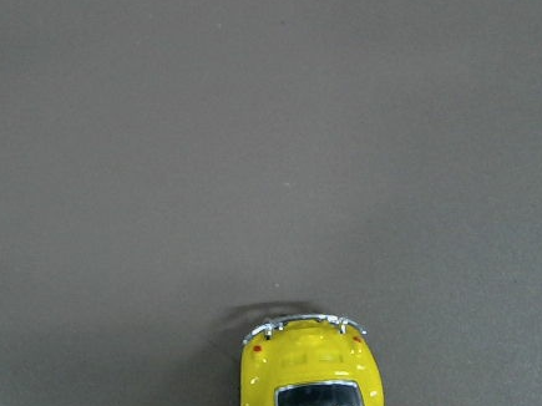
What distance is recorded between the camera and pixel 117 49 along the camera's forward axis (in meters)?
0.223

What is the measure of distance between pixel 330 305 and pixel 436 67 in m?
0.102

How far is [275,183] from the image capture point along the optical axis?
0.725ft

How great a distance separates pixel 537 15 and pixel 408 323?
0.441ft

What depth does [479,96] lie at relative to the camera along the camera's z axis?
9.11 inches

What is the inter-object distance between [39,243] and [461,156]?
165 millimetres

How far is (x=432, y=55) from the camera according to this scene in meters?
0.232

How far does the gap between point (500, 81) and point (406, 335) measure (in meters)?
0.107

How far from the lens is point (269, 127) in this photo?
0.224 meters

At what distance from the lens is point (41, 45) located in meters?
0.221

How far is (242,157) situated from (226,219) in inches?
0.98

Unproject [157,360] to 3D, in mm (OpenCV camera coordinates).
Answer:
(-42, 58, 209)

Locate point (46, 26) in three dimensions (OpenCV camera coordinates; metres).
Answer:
(-0.087, -0.068, 0.222)

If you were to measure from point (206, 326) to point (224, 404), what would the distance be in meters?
0.029

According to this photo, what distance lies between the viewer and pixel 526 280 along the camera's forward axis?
22.5 cm

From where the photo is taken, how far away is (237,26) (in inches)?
8.95

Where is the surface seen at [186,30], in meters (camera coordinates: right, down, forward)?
(-0.033, -0.067, 0.226)

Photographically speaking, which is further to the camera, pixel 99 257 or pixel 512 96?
pixel 512 96

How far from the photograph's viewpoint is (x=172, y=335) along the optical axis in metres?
0.210
